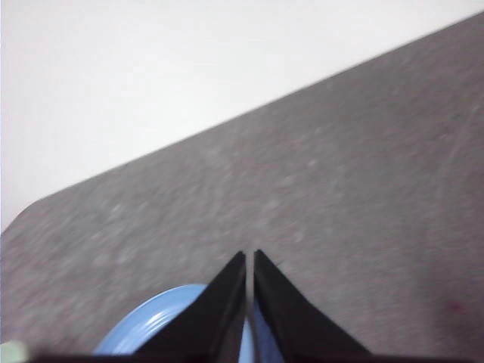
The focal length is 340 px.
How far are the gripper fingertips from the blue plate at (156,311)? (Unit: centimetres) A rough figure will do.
~30 cm.
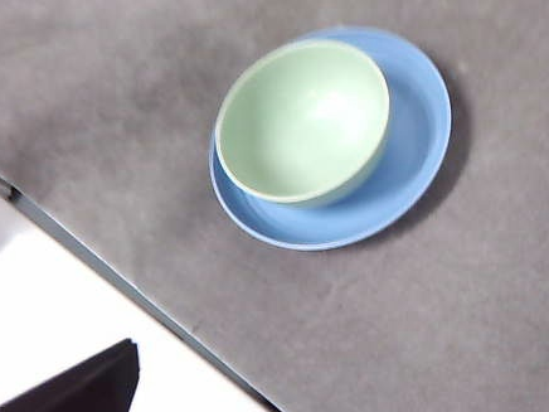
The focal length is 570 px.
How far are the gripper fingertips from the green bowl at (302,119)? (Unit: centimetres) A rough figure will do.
~37 cm.
